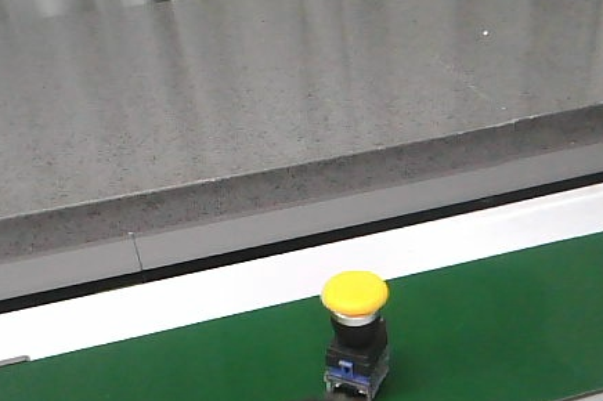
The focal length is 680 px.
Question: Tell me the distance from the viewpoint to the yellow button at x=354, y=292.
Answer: The camera is 0.367 meters from the yellow button at x=354, y=292.

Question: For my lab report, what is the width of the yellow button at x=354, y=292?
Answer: I'd put it at 0.036 meters.

